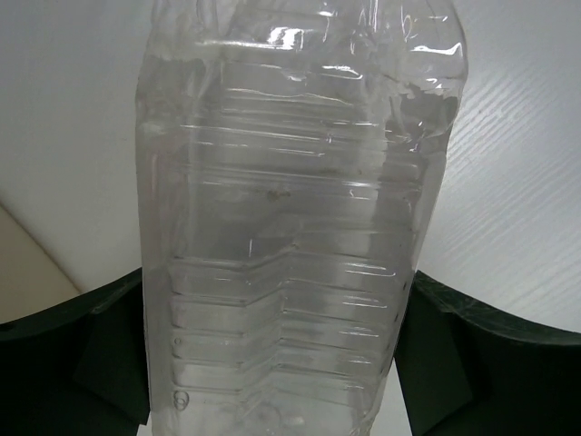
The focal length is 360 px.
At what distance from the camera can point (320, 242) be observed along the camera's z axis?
4.32 inches

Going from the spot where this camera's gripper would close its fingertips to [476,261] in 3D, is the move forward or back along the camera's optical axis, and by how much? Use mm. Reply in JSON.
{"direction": "forward", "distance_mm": 26}

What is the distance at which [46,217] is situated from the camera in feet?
0.512

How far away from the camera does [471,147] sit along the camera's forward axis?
0.152 metres

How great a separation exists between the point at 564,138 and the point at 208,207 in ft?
0.503

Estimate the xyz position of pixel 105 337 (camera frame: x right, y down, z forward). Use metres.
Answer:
(-0.048, 0.029, 0.091)

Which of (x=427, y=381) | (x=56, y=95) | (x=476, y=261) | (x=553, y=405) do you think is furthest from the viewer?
(x=476, y=261)

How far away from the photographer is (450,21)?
128 millimetres

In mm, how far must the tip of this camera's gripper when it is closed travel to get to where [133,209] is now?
69

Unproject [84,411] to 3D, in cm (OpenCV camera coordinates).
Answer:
(-4.8, 4.4, 8.1)

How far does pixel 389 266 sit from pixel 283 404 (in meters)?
0.056

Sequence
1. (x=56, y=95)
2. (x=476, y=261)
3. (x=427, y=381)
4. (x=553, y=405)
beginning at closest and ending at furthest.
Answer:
(x=553, y=405)
(x=427, y=381)
(x=56, y=95)
(x=476, y=261)

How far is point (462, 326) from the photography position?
0.077 meters

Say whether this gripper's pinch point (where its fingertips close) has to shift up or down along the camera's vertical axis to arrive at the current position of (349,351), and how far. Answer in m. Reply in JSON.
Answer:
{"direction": "down", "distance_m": 0.024}

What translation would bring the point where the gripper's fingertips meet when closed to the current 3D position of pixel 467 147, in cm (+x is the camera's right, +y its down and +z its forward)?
(8.1, -4.9, 0.3)

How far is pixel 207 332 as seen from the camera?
10.6 centimetres

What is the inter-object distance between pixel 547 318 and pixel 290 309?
0.535ft

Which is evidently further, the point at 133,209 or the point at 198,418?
the point at 133,209

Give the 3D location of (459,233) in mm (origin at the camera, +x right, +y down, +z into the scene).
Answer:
(80, 5, 169)

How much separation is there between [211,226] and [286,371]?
1.99 inches

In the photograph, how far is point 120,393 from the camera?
0.098 metres

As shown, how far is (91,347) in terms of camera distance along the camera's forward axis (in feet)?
0.276

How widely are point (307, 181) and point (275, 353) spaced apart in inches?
2.14

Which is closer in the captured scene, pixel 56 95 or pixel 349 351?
pixel 349 351

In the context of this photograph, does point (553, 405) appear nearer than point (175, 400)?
Yes

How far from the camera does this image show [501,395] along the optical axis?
63mm

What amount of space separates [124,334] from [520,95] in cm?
17.0
